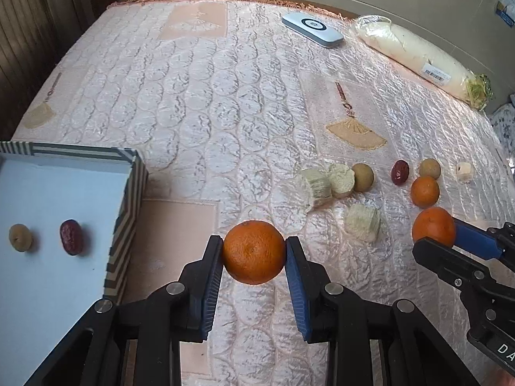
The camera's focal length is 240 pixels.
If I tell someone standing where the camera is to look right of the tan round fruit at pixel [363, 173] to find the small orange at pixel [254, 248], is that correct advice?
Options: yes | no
no
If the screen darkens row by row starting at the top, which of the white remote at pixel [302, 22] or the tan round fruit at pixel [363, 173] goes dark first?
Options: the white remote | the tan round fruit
the white remote
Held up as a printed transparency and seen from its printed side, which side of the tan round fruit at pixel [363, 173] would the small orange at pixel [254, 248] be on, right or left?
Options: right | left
left
